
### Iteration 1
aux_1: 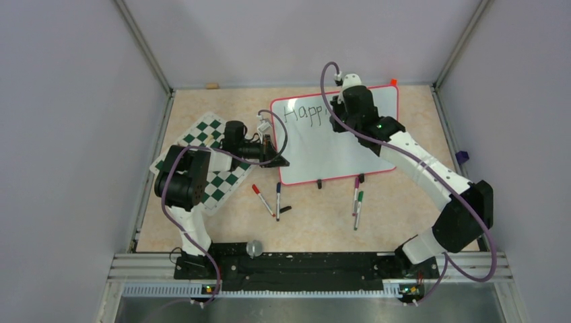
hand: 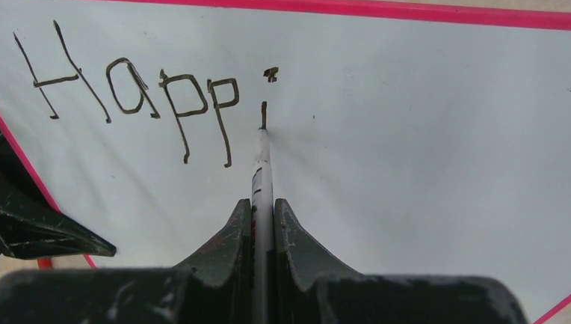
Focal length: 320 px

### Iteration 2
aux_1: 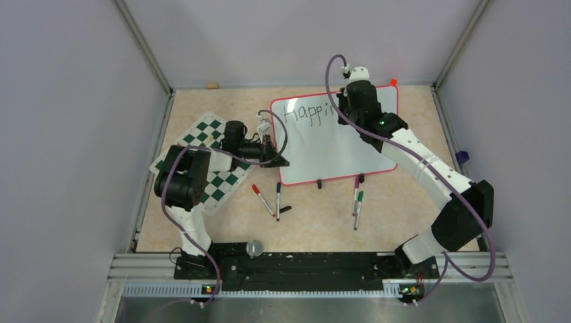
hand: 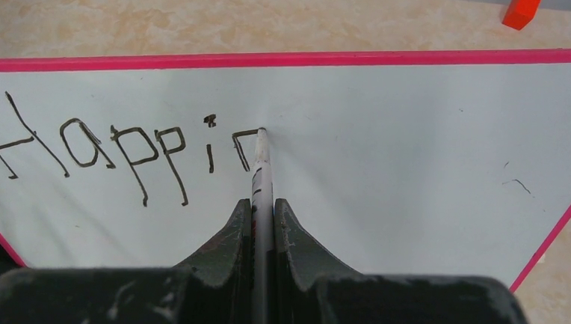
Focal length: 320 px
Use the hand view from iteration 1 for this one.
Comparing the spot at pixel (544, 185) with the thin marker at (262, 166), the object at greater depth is the spot at pixel (544, 185).
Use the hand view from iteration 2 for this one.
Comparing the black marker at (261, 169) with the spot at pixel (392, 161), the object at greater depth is the spot at pixel (392, 161).
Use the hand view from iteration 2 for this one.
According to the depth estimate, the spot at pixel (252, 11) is 45 centimeters from the camera.
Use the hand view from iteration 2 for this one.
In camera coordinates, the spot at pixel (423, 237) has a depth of 24 centimeters.
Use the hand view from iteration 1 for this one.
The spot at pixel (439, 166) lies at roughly 19 centimeters from the camera.
